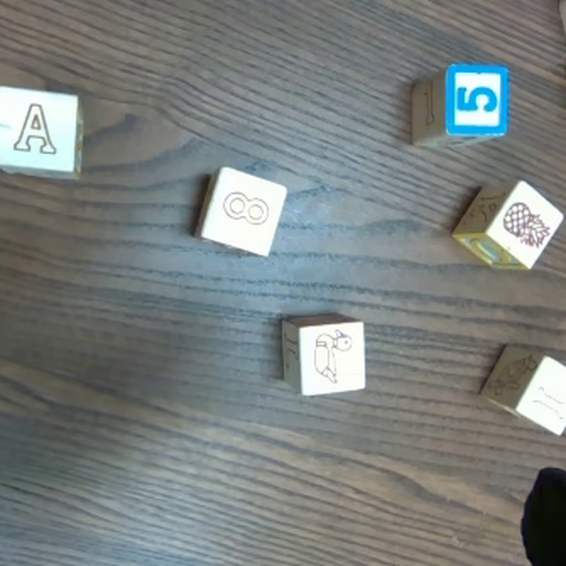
(1) Assuming grippers parked at each side edge of the image and the closer one picks things up, will the right gripper pick up the white-faced cube located at 39,122?
Solution: no
(2) If a vertical line swept across the image from left to right, which would it hit last: the owl cube located at 509,225 or the white-faced cube located at 39,122?
Solution: the owl cube
